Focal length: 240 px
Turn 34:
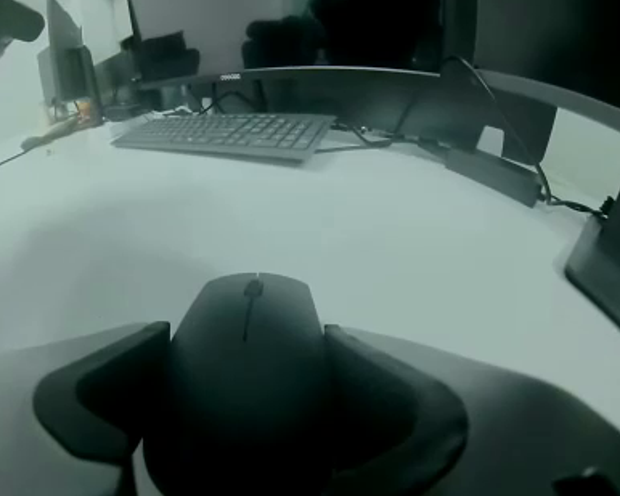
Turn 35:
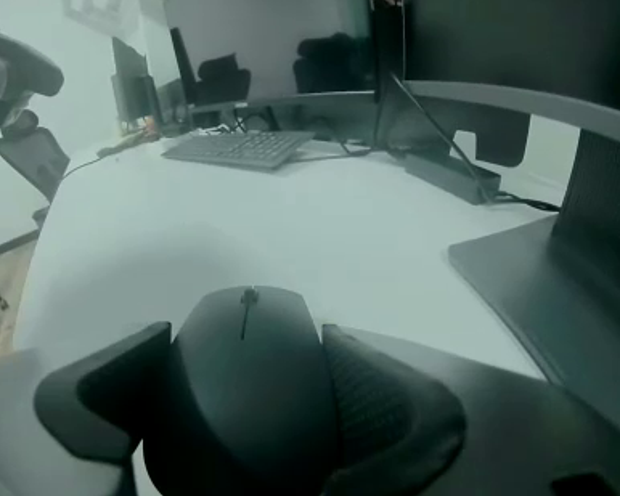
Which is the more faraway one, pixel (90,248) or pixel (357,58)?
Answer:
pixel (357,58)
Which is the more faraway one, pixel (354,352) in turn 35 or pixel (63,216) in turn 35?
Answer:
pixel (63,216) in turn 35
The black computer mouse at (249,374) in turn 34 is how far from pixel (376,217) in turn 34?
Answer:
roughly 168 millimeters
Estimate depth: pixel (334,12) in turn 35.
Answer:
roughly 239 millimeters
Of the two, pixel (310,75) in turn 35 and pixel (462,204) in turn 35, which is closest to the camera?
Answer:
pixel (462,204) in turn 35
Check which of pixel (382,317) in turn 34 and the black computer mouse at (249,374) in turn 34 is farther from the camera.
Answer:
pixel (382,317) in turn 34
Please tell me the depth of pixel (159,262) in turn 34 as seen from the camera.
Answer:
roughly 149 millimeters
